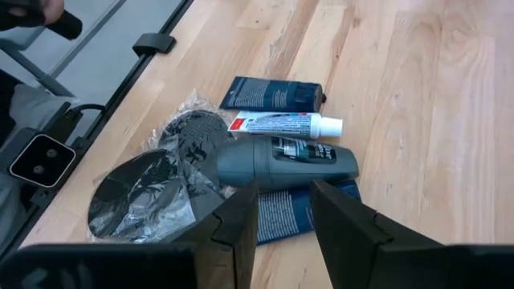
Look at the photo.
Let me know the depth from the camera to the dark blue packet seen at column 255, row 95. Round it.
26 cm.
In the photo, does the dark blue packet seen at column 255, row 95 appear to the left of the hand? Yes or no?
Yes.
